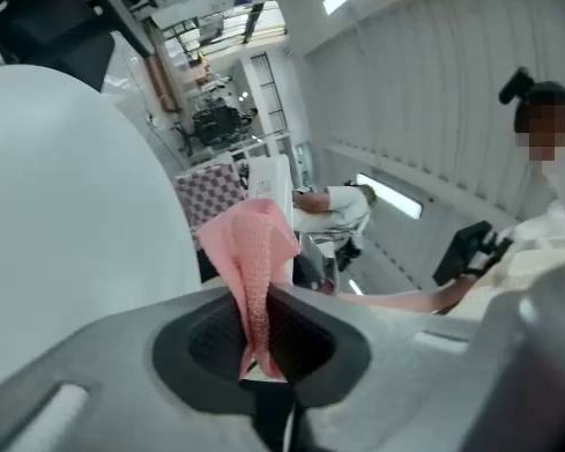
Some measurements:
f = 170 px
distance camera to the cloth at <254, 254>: 9.6 cm
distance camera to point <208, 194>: 162.6 cm
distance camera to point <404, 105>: 162.2 cm
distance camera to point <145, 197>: 26.3 cm
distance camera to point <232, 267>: 9.5 cm
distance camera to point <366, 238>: 379.2 cm
